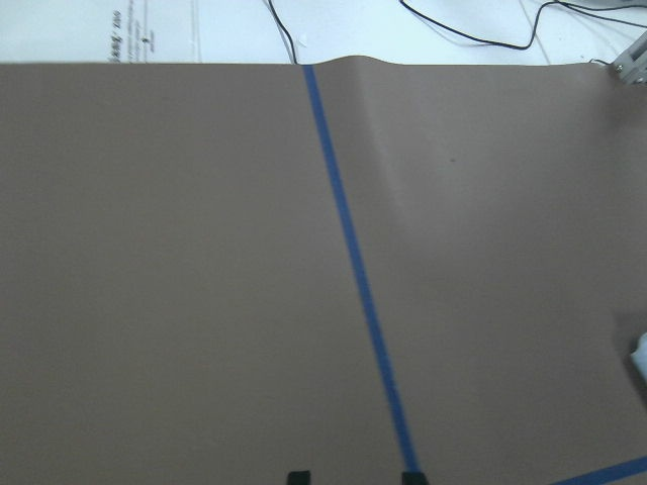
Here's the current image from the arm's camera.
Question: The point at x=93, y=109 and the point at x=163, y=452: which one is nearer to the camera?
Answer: Pretty sure it's the point at x=163, y=452.

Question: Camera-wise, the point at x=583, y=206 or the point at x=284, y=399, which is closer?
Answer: Should be the point at x=284, y=399.

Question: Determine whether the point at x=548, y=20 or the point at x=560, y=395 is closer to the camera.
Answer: The point at x=560, y=395 is the nearer one.

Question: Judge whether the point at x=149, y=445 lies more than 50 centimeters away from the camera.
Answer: Nope.

